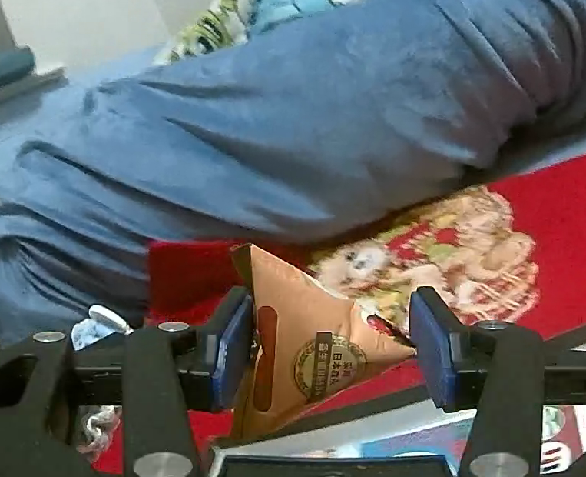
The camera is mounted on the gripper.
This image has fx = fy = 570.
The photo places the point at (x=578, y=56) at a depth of 0.612 m.
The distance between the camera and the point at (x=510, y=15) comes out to 0.586 m.
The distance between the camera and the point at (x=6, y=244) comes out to 0.762 m.
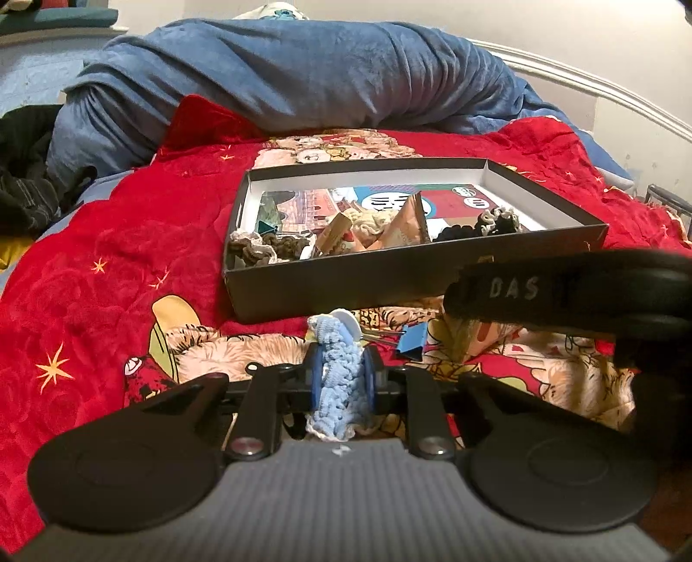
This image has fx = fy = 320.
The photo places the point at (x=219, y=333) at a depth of 0.181 m.
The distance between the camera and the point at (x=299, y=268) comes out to 0.172 m.
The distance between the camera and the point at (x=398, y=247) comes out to 0.178 m.
